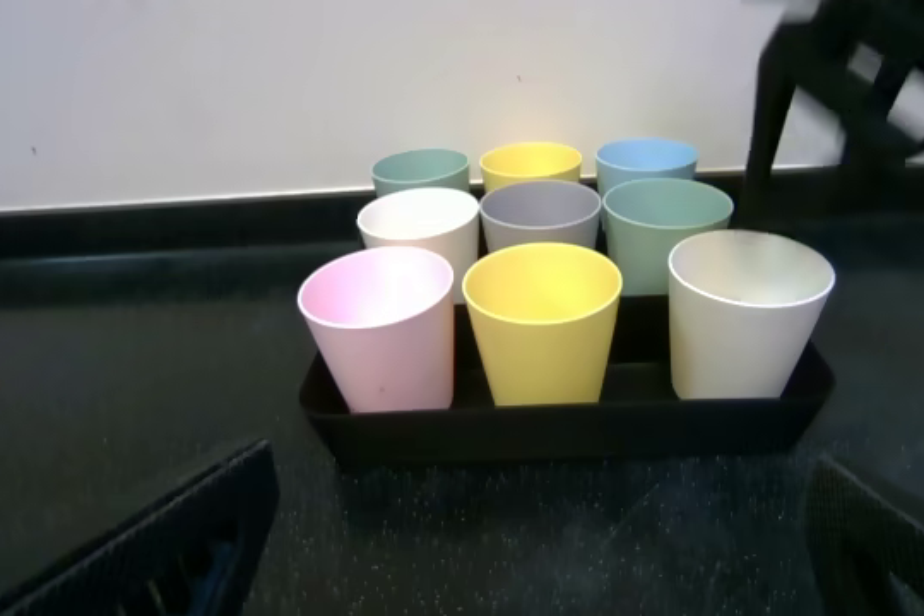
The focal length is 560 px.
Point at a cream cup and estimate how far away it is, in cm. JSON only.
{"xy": [748, 312], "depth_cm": 24.9}
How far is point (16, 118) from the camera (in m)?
0.49
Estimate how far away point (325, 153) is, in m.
0.50
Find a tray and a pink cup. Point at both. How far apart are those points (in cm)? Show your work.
Tray: at (556, 435), depth: about 27.6 cm
Pink cup: at (380, 325), depth: about 24.9 cm
Difference across the image: about 9.8 cm
Depth difference = 27.6 - 24.9 = 2.7 cm
Straight-line distance = sqrt(difference across the image^2 + depth difference^2) = sqrt(9.8^2 + 2.7^2) = 10.2 cm
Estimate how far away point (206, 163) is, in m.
0.51
